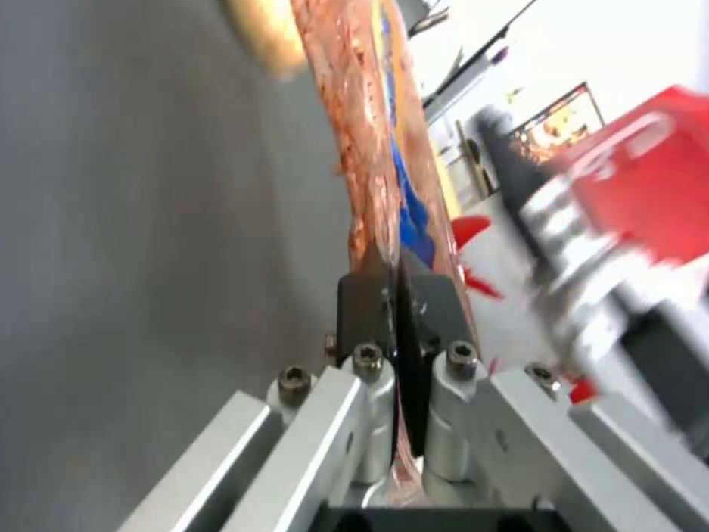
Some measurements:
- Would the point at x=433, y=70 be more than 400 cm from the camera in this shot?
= no
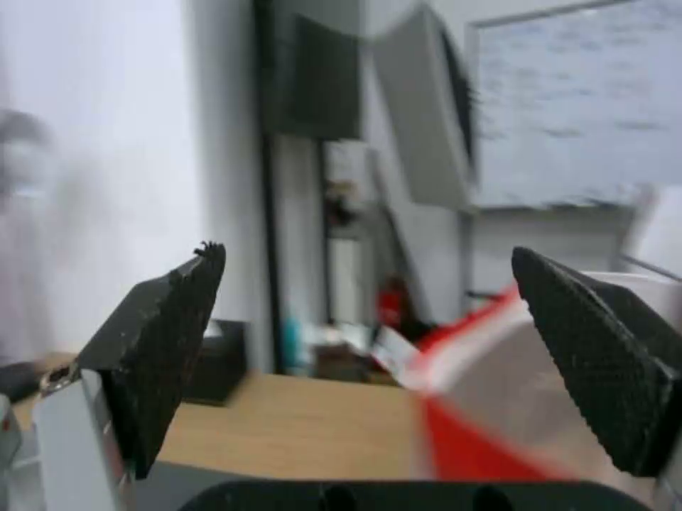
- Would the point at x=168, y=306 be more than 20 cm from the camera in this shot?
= no
